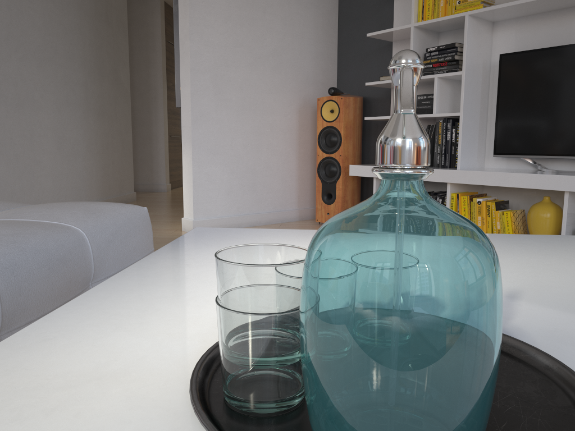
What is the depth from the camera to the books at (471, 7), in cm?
313.0
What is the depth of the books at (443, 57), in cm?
330.9
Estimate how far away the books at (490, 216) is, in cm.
303.4
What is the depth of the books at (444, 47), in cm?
329.2
